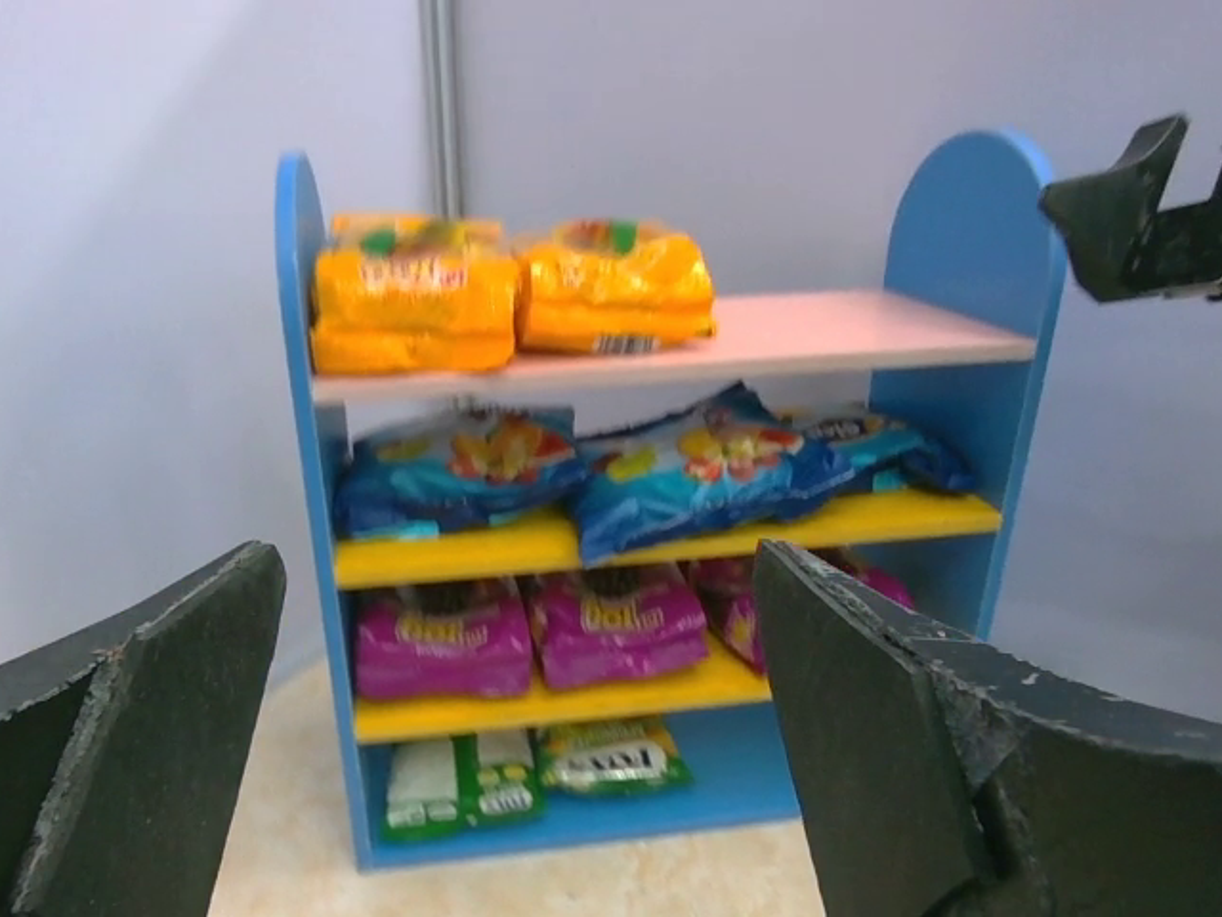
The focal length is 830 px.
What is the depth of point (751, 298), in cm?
71.2
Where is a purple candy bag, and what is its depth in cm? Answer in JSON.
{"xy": [453, 648], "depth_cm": 61.1}
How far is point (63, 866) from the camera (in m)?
0.08
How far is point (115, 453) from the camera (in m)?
0.74
